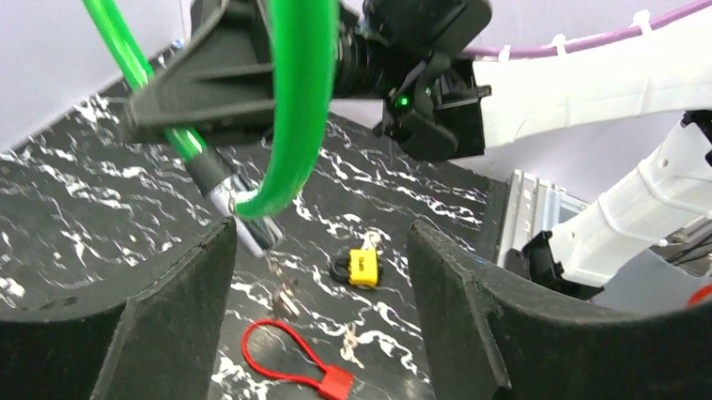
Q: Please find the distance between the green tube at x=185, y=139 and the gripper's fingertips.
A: 0.086 metres
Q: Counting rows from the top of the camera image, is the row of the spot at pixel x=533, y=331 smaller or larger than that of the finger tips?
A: larger
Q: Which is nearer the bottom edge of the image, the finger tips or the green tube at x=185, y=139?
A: the finger tips
